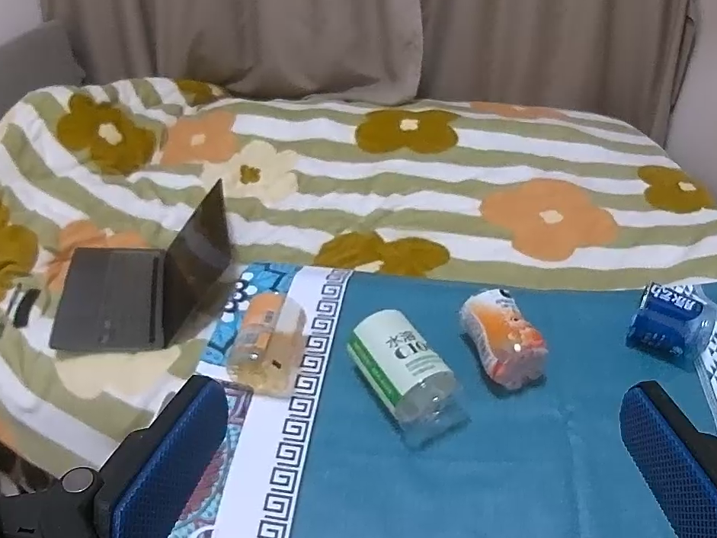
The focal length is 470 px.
If the green cup located at x=406, y=366 started tipping sideways toward the yellow cup located at x=269, y=343, which side of the green cup located at x=406, y=366, right or left as the camera sees it, would need a brace?
Answer:
left
To avoid crossing, the arm entering from the image's left edge should take which object, the green cup located at x=406, y=366 or the half-open laptop located at x=148, y=284?
Answer:
the half-open laptop
Would the half-open laptop located at x=148, y=284 lead if the orange cup located at x=503, y=341 and the half-open laptop located at x=148, y=284 got reeled in toward the camera together?
Answer:
no
Someone behind the camera is looking at the orange cup located at x=503, y=341. Which way should they turn their head to see the blue cup located at x=670, y=324, left or right?
Answer:
right
Which direction, right or left, must x grow across the image so that the yellow cup located at x=269, y=343 gets a larger x than the half-open laptop located at x=148, y=284?
Answer:
right
